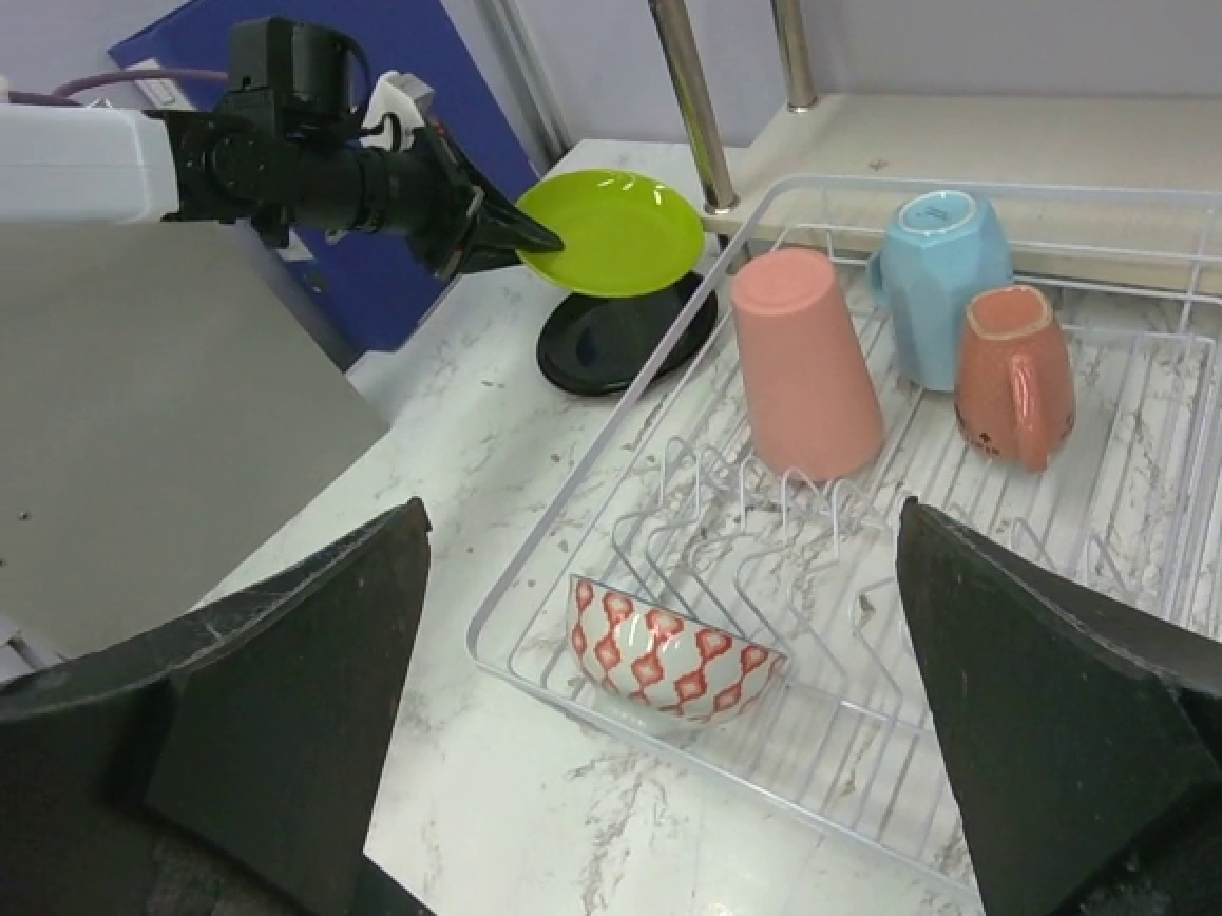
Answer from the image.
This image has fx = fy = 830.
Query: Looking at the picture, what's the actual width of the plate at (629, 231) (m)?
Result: 0.116 m
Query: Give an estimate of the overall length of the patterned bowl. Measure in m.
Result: 0.095 m
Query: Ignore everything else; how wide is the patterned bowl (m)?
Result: 0.045 m
